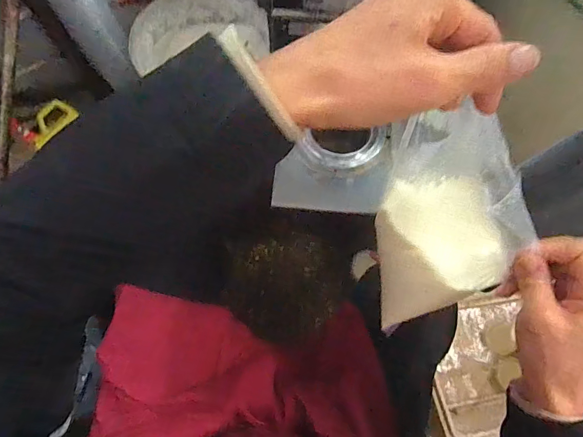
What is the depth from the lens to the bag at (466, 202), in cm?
38.8
